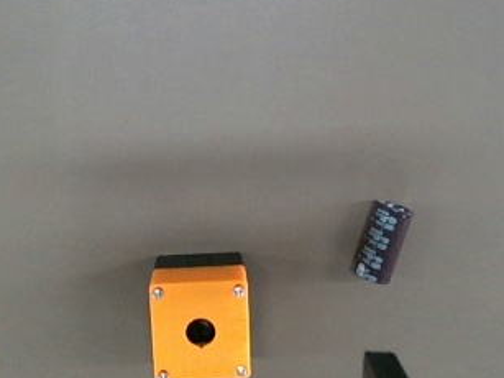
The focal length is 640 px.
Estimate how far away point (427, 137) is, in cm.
51.2
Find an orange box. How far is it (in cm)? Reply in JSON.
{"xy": [199, 290], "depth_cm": 46.4}
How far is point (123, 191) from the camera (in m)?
0.512
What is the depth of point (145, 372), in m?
0.539
